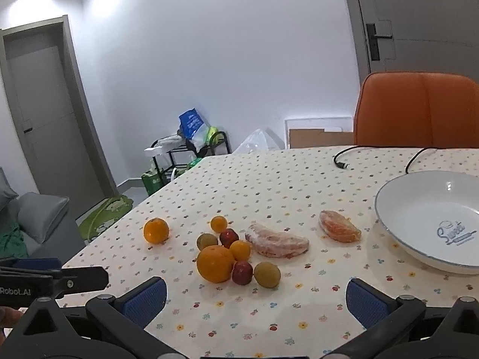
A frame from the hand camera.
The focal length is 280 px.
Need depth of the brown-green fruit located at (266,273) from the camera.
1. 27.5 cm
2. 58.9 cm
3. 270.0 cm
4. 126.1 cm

1

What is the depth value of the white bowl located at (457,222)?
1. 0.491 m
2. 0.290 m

2

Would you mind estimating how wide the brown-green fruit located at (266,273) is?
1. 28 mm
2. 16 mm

1

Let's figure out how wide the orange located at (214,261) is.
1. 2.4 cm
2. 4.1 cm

2

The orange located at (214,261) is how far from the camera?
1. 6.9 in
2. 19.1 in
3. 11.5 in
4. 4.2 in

3

